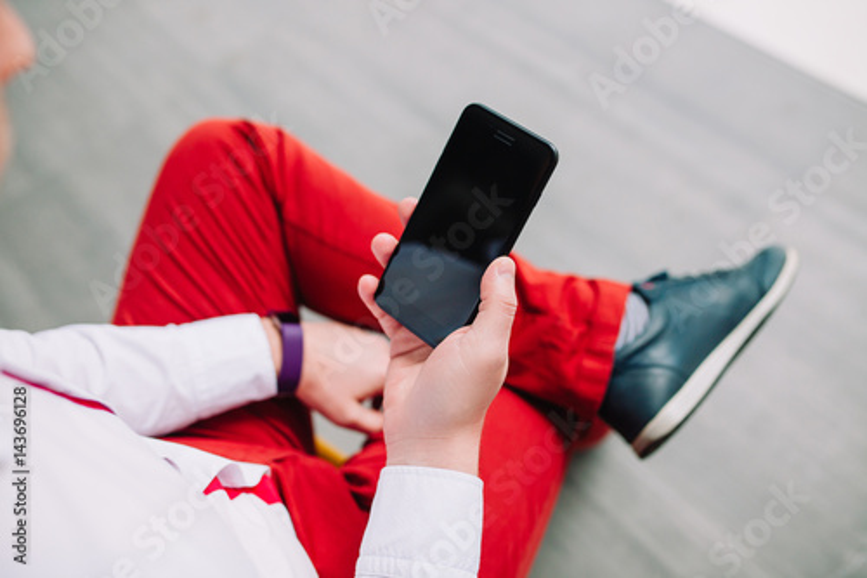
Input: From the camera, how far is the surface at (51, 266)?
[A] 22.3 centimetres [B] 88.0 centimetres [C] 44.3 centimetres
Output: B
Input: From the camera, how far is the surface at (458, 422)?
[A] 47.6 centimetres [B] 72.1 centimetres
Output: A
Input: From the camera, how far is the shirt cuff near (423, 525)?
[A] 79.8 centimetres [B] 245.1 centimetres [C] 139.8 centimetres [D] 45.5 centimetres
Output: D
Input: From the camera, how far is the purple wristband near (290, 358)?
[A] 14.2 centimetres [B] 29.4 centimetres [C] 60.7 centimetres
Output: C
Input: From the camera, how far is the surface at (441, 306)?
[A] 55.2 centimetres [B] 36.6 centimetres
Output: A
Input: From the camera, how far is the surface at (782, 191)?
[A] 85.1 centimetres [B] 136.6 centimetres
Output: A
